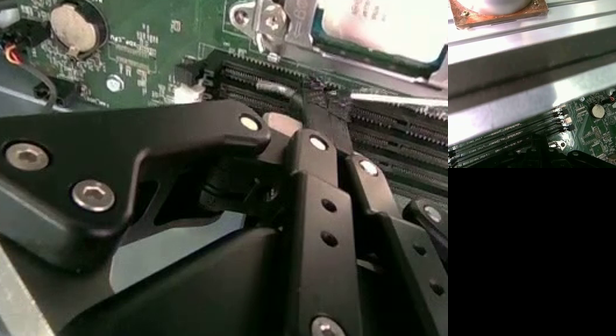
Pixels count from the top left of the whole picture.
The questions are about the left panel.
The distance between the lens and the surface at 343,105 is 6.0 in.
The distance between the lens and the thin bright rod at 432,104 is 6.0 in.
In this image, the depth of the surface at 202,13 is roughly 6.5 in.
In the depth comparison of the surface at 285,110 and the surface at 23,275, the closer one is the surface at 23,275.
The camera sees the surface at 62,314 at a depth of 2.7 in.
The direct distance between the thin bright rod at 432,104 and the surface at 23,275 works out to 5.3 in.
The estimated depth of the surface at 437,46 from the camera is 5.2 in.
